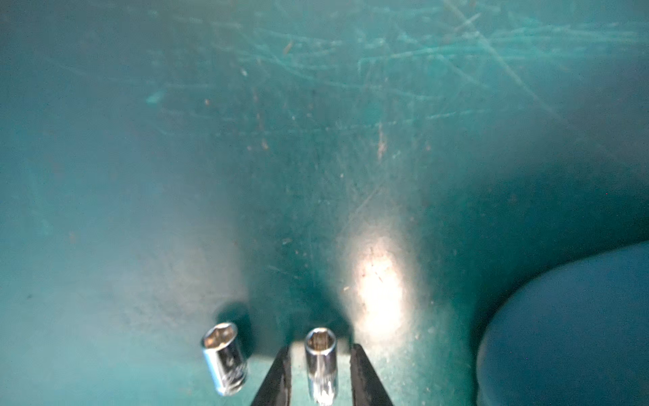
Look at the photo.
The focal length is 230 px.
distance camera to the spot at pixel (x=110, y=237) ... 8 centimetres
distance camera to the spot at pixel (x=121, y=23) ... 6 centimetres
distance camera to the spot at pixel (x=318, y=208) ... 8 centimetres
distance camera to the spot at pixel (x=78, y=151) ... 7 centimetres
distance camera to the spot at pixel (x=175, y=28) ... 6 centimetres
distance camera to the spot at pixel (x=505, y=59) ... 7 centimetres
